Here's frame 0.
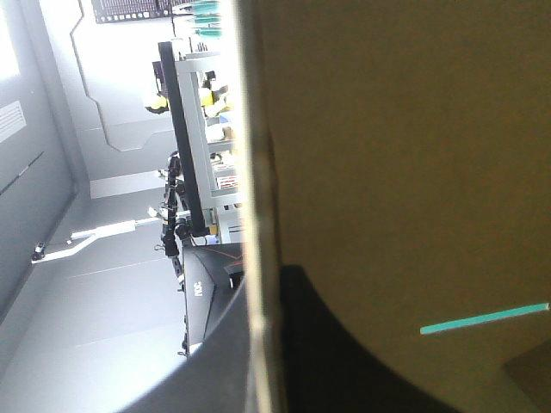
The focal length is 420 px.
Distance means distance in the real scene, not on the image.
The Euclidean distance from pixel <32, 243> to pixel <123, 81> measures 4.4 feet.
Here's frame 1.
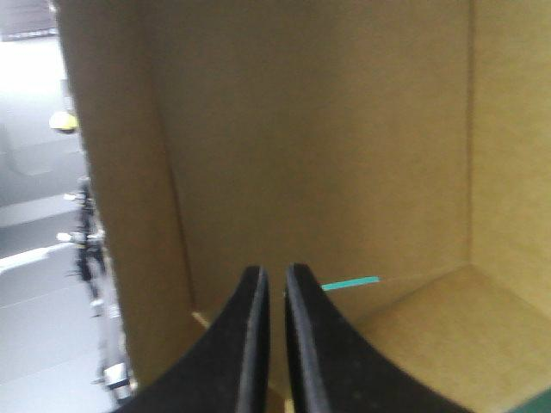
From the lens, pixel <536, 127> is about 0.7 feet away.
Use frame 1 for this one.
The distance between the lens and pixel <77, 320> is 9.8 feet.
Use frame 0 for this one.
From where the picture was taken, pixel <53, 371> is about 8.5 feet away.
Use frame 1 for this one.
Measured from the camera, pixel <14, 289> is 10.2 feet away.
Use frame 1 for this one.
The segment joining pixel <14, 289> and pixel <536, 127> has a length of 11.8 feet.
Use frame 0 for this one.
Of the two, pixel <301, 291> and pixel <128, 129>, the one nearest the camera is pixel <301, 291>.
